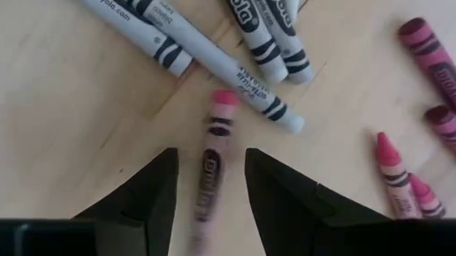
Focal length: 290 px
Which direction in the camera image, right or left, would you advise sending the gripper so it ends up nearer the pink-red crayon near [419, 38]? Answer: right
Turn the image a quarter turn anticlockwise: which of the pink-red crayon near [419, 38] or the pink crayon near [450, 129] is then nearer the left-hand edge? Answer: the pink-red crayon
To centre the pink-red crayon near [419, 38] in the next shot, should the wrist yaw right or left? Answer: right
